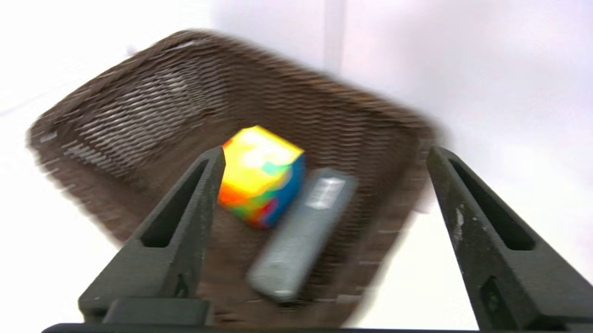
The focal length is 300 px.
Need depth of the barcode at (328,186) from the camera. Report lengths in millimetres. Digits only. 284
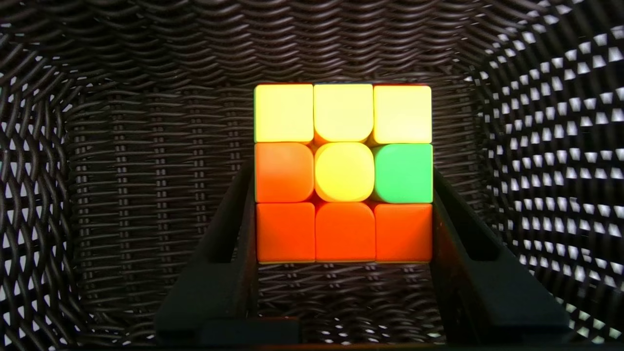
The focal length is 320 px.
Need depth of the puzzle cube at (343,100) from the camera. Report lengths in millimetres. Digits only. 108
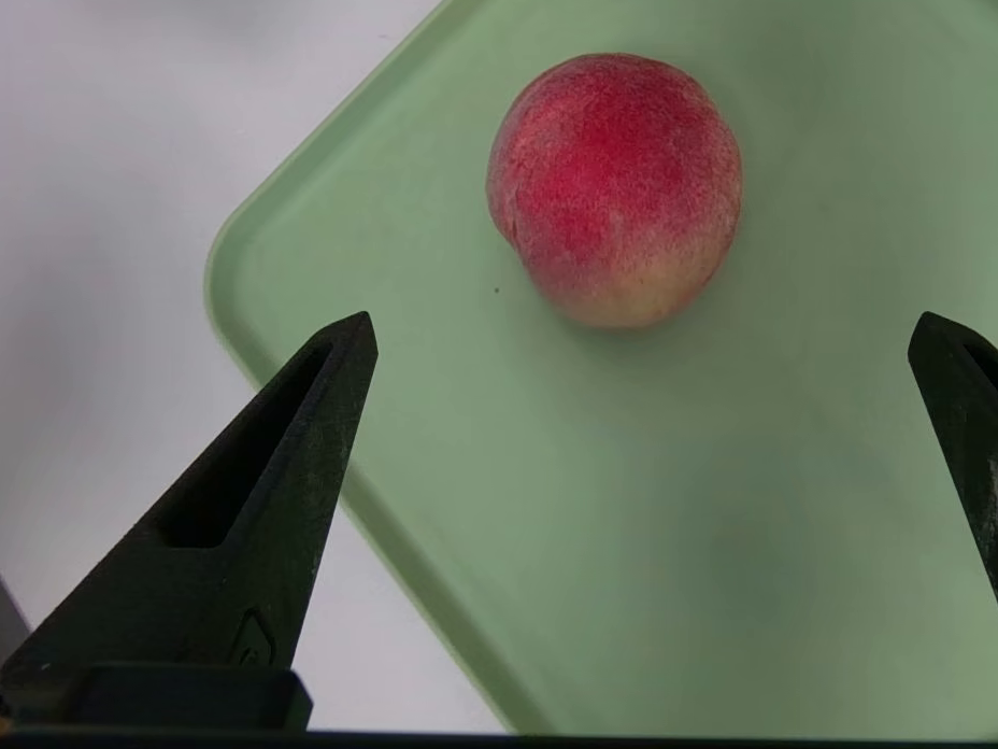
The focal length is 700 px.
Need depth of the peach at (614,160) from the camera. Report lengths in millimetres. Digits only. 167
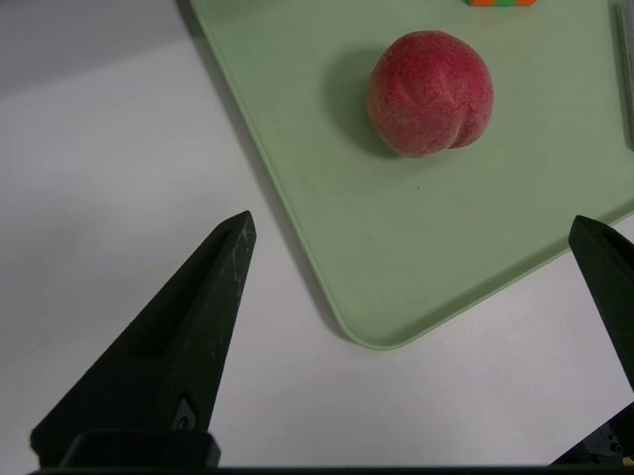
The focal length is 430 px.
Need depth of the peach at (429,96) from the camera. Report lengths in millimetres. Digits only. 220
